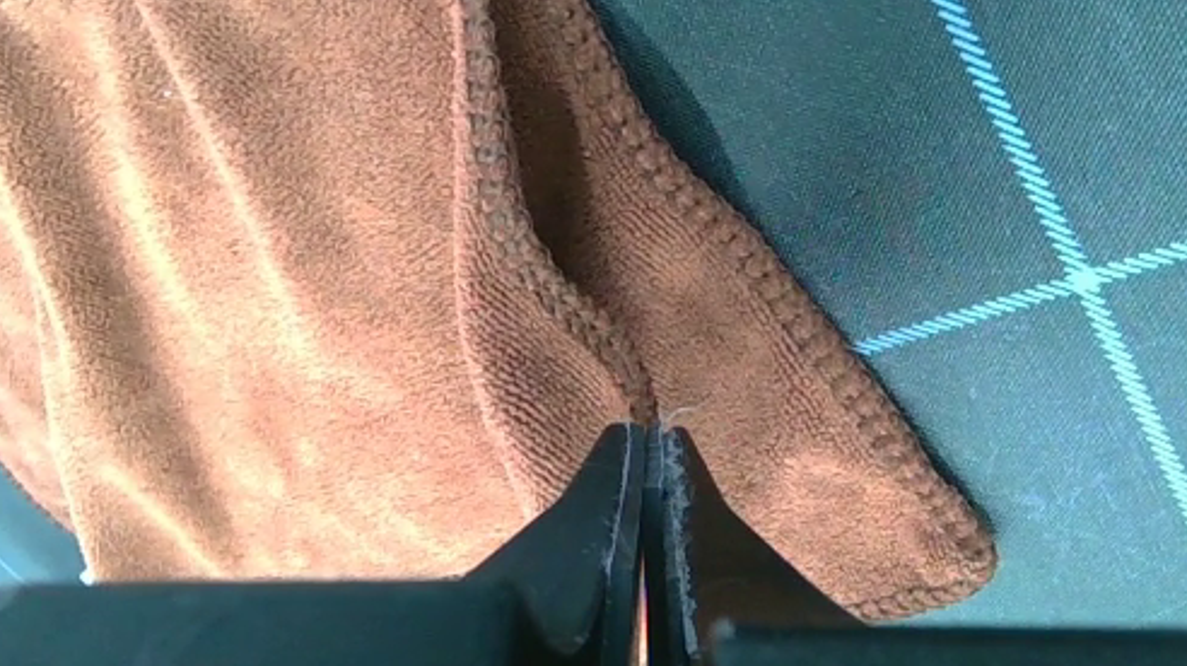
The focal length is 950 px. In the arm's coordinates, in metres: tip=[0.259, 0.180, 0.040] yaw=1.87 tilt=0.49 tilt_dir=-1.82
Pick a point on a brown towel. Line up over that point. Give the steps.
Brown towel: at (302, 232)
Going straight down, the gripper lands at: (698, 374)
Offset right in the image ≈ -0.077 m
Offset up in the image ≈ 0.014 m
Image right, in the arm's axes = (cos(yaw), sin(yaw)) = (cos(1.87), sin(1.87)) = (-0.295, 0.956)
Image up, in the arm's axes = (-sin(yaw), cos(yaw)) = (-0.956, -0.295)
Move = offset right × image right + offset up × image up = -0.077 × (-0.295, 0.956) + 0.014 × (-0.956, -0.295) = (0.009, -0.078) m
New position = tip + move = (0.259, 0.180) + (0.009, -0.078) = (0.268, 0.102) m
Length of the move = √(0.009² + (-0.078)²) = 0.079 m
Lined up to begin with (within 0.02 m)? 0.079 ≥ 0.02, so no
